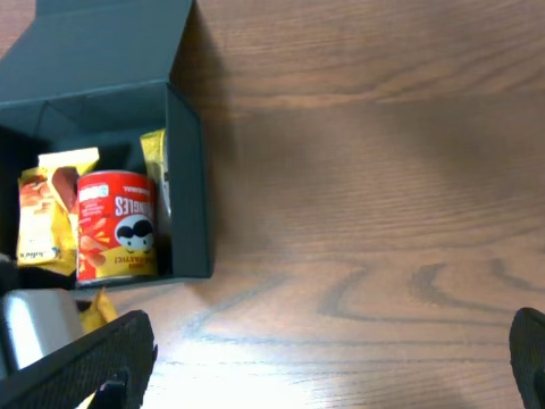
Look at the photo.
Q1. How far into the scene is the can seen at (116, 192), counting from the camera in centimeters?
A1. 33.0 cm.

Q2. How far into the scene is the lid, counting from the camera in centimeters?
A2. 38.4 cm.

Q3. You're trying to reach the can. Move left or right?
A3. Left.

